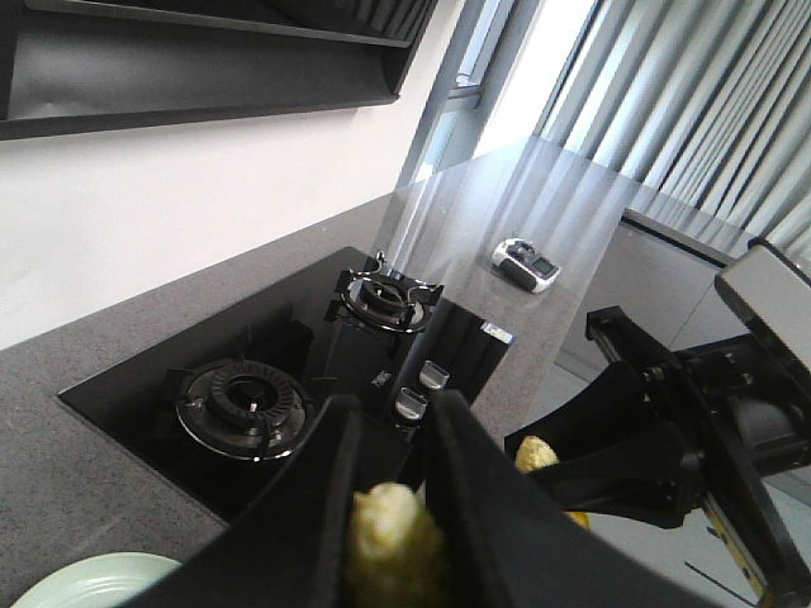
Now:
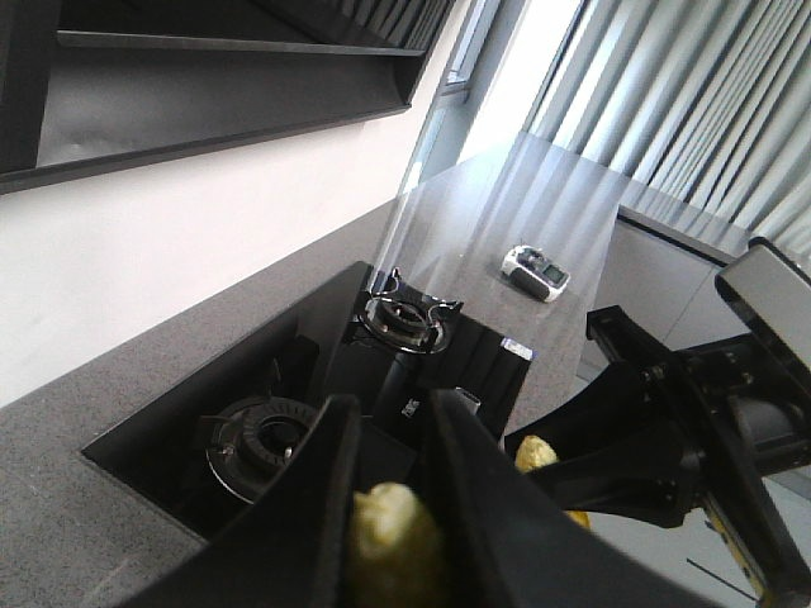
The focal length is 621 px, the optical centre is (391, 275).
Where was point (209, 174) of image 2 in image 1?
[192, 149]
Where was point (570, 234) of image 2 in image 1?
[569, 233]
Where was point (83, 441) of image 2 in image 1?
[60, 387]
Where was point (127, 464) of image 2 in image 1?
[100, 410]
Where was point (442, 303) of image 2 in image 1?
[423, 285]
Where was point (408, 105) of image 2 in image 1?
[396, 95]
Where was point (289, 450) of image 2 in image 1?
[254, 405]
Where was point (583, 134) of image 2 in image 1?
[594, 140]
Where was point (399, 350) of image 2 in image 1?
[379, 328]
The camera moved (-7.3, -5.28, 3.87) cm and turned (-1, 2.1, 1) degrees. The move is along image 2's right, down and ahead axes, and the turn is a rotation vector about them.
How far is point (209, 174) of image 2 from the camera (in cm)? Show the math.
Same point in image 1: (192, 149)
Lens distortion: small
With the camera's turn undone = (192, 149) rotated by (1, -2.1, -1) degrees = (163, 140)
Parallax in x = 163 - 209 = -46 px
Pixels from centre = 163 - 391 = -228 px
Depth = (focal length · move right - pixels from centre · move ahead) / parallax = (621 · (-7.3) - (-228) · 3.87) / (-46) = (-4533.3 - (-882.36)) / (-46) = -3650.94 / (-46) = 79.4 cm
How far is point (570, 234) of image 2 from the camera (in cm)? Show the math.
Same point in image 1: (569, 233)
Lens distortion: small
With the camera's turn undone = (569, 233) rotated by (1, -2.1, -1) degrees = (544, 220)
Parallax in x = 544 - 570 = -26 px
Pixels from centre = 544 - 391 = 153 px
Depth = (focal length · move right - pixels from centre · move ahead) / parallax = (621 · (-7.3) - 153 · 3.87) / (-26) = (-4533.3 - 592.11) / (-26) = -5125.41 / (-26) = 197.1 cm
